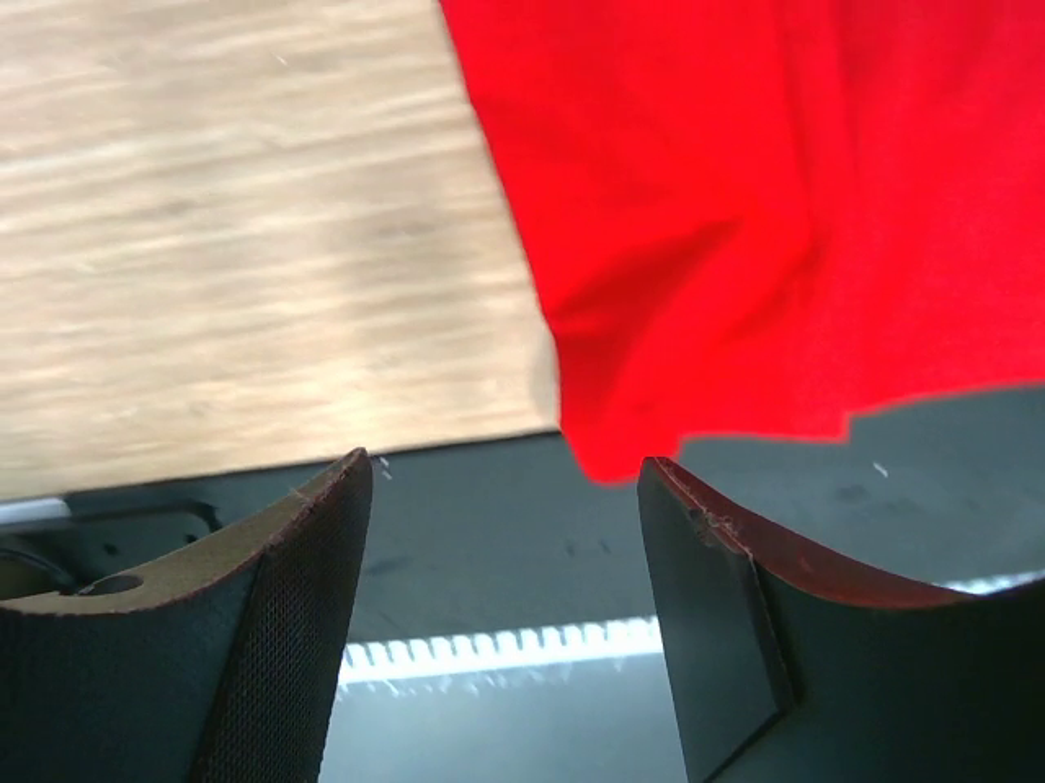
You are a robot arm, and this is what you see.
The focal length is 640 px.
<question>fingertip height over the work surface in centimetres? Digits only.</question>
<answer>11.7</answer>
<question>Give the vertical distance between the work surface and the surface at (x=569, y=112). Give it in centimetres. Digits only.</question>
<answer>0.0</answer>
